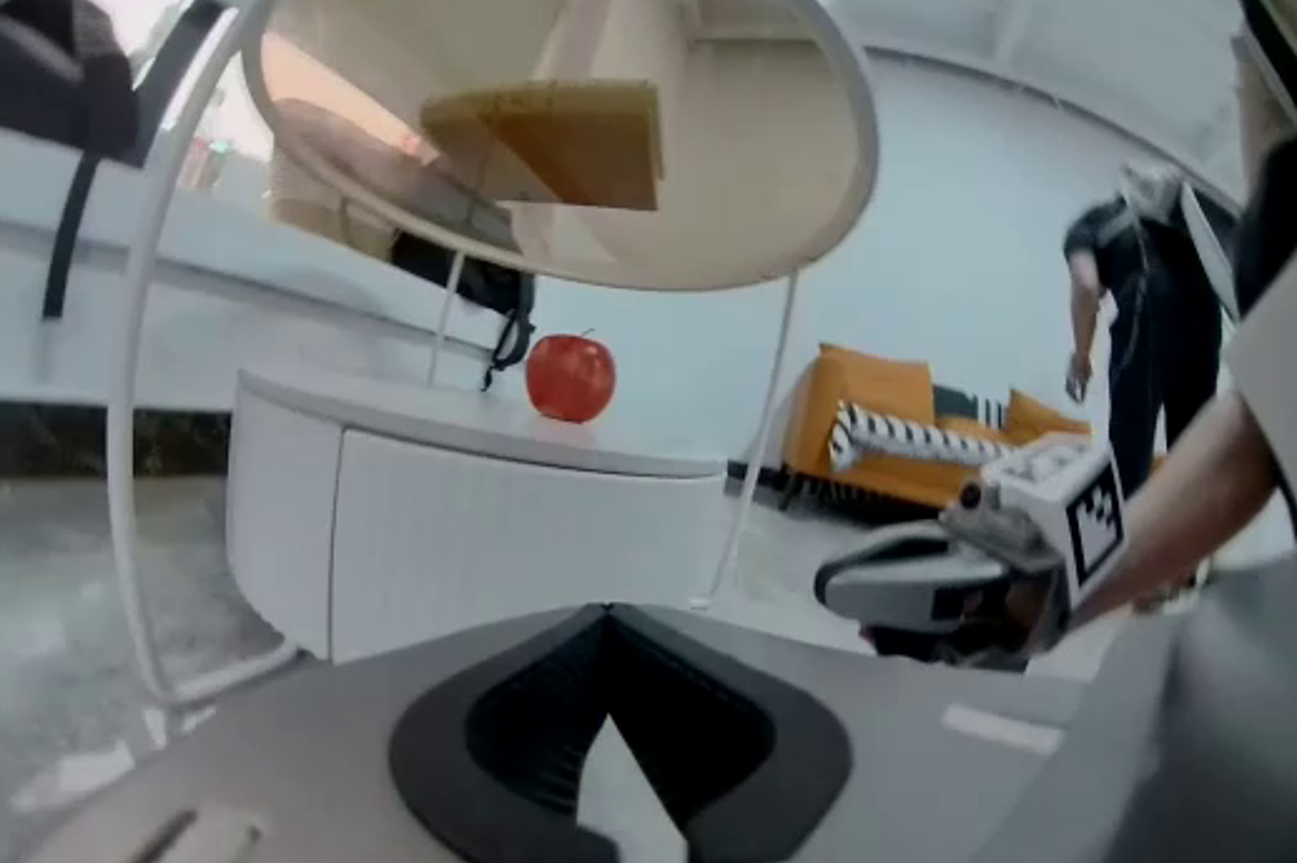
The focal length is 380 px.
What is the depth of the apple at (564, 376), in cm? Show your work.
Physical span ≈ 7.7 cm
Edges: (525, 370), (614, 385)
Span in the image = √((614 - 525)² + (385 - 370)²) = 90 px
Distance = focal length × physical span / span in the image = 380 × 7.7 / 90 = 32.5 cm
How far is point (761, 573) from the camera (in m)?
0.659
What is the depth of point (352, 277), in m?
0.572
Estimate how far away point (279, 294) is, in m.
0.469
